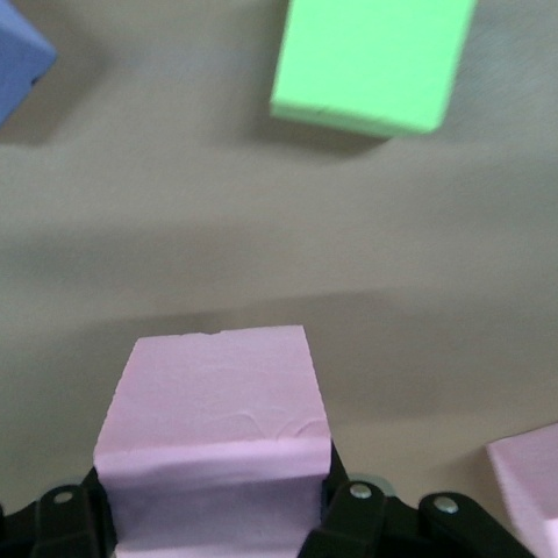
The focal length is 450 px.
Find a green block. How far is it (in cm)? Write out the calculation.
Location: (369, 66)
Edge pixels: (278, 68), (456, 68)
Size in pixels = 456 − 278 = 178 px
Real size ≈ 6.1 cm
Distance = focal length × real size ÷ size in pixels = 450 × 6.1 ÷ 178 = 15.4 cm
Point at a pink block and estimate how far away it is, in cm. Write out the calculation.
Location: (213, 452)
Edge pixels: (98, 442), (330, 442)
Size in pixels = 330 − 98 = 232 px
Real size ≈ 6.0 cm
Distance = focal length × real size ÷ size in pixels = 450 × 6.0 ÷ 232 = 11.6 cm
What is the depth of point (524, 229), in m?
0.224
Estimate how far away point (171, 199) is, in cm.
22.6
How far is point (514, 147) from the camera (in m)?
0.214
